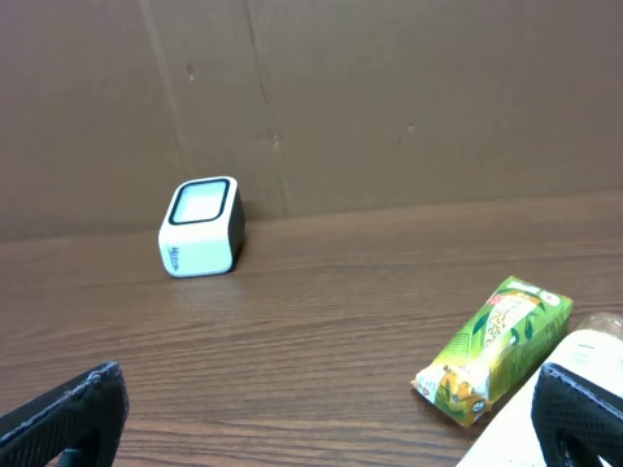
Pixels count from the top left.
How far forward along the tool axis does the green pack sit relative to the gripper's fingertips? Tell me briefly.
Still 15.8 cm.
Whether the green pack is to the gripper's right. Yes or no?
Yes
